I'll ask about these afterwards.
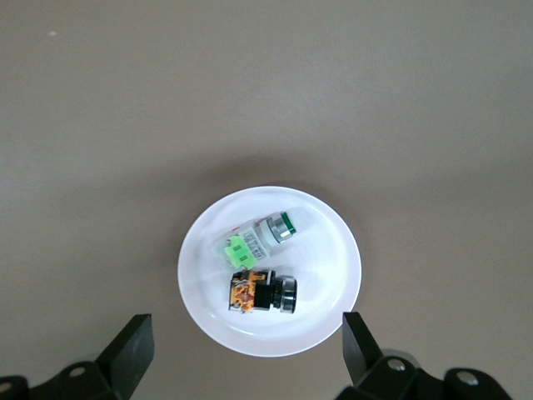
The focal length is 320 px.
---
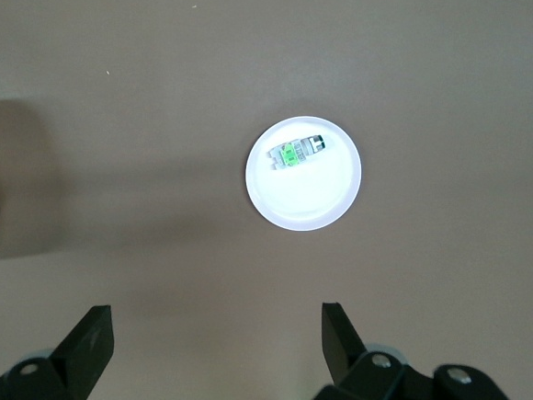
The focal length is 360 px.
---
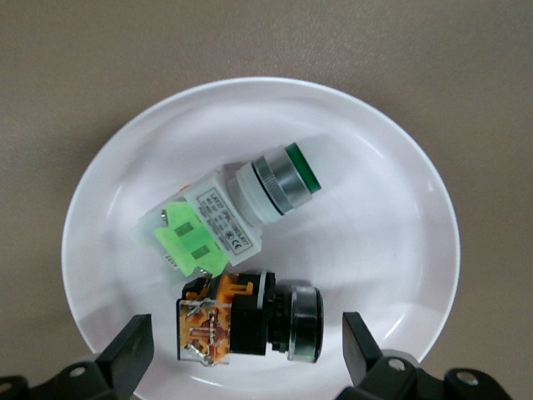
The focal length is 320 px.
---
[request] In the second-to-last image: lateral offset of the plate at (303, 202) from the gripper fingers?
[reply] 11.9 cm right
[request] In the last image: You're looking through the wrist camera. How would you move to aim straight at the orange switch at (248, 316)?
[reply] 0.2 cm right / 1.1 cm up
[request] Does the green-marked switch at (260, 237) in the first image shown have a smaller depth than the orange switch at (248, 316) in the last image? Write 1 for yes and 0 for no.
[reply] 0
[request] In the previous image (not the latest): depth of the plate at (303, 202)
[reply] About 58.9 cm
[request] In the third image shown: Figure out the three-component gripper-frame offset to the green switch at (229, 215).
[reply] 0.5 cm left / 5.8 cm up / 2.8 cm back
